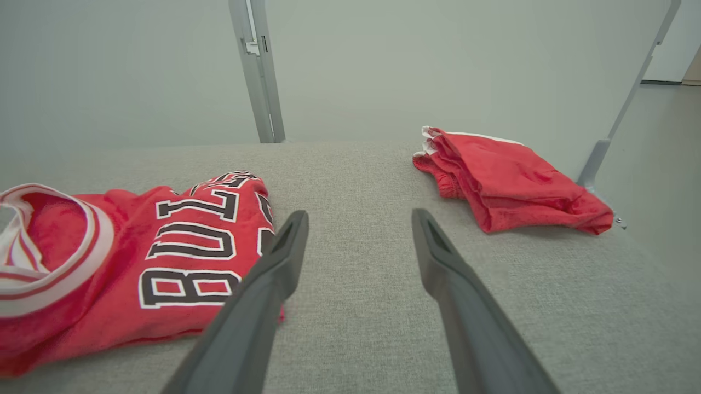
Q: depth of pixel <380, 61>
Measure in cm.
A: 60.9 centimetres
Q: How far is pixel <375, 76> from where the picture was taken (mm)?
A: 628 millimetres
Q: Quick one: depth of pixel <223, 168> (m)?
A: 0.356 metres
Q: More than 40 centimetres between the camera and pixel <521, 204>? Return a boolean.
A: false
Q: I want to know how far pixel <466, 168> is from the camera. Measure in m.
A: 0.273 metres
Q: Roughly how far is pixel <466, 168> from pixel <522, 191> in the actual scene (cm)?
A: 5.4 centimetres
